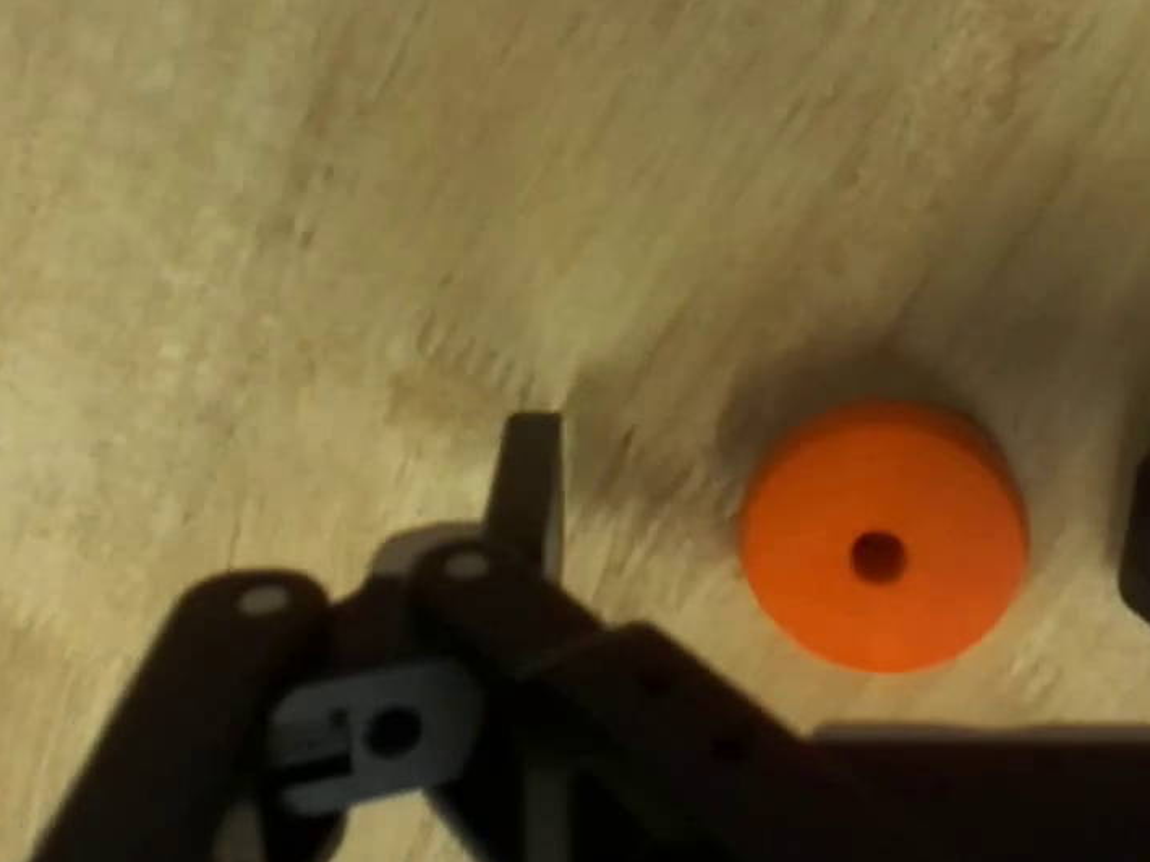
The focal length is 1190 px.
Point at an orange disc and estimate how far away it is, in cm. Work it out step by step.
Pixel: (883, 498)
Edge pixels: (760, 607), (1006, 470)
Size in pixels = sqrt((1006 - 760)^2 + (607 - 470)^2) = 282 px
Real size: about 3.7 cm
Depth = focal length * real size / size in pixels = 1190 * 3.7 / 282 = 15.6 cm
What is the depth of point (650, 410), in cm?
16.5
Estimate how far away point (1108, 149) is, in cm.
14.3
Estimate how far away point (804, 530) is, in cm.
15.4
